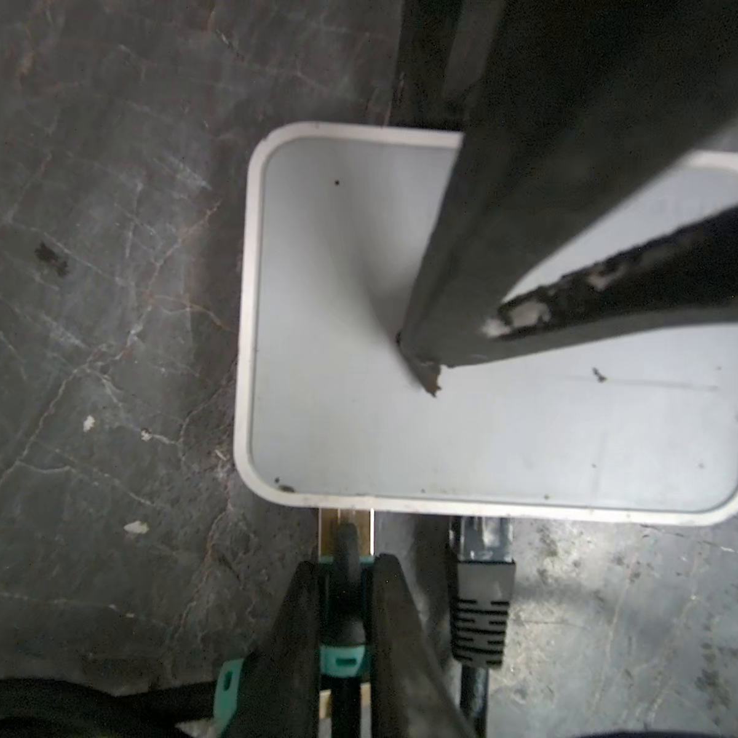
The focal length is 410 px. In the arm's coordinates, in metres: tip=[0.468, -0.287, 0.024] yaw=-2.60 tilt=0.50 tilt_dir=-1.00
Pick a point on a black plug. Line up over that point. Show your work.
Black plug: pixel (480, 561)
Spot straight below the gripper: (343, 588)
Offset right in the picture ≈ 0.030 m
Offset up in the picture ≈ 0.008 m
Picture right, in the arm's axes = (cos(yaw), sin(yaw)) = (cos(-2.60), sin(-2.60)) = (-0.857, -0.516)
Picture up, in the arm's axes = (-sin(yaw), cos(yaw)) = (0.516, -0.857)
Move = offset right · picture right + offset up · picture up = 0.030 · (-0.857, -0.516) + 0.008 · (0.516, -0.857) = (-0.022, -0.022) m
New position = tip + move = (0.468, -0.287) + (-0.022, -0.022) = (0.446, -0.309) m
Distance to move = √((-0.022)² + (-0.022)²) = 0.031 m
Lined up before the move (within 0.02 m)? 0.031 ≥ 0.02, so no
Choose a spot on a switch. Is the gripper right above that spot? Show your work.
Switch: pixel (494, 434)
Spot straight below the gripper: (343, 588)
Offset right in the picture ≈ 0.030 m
Offset up in the picture ≈ 0.034 m
Picture right, in the arm's axes = (cos(yaw), sin(yaw)) = (cos(-2.60), sin(-2.60)) = (-0.857, -0.516)
Picture up, in the arm's axes = (-sin(yaw), cos(yaw)) = (0.516, -0.857)
Move = offset right · picture right + offset up · picture up = 0.030 · (-0.857, -0.516) + 0.034 · (0.516, -0.857) = (-0.008, -0.045) m
New position = tip + move = (0.468, -0.287) + (-0.008, -0.045) = (0.460, -0.332) m
Distance to move = √((-0.008)² + (-0.045)²) = 0.046 m
Lined up (within 0.02 m)? 0.046 ≥ 0.02, so no
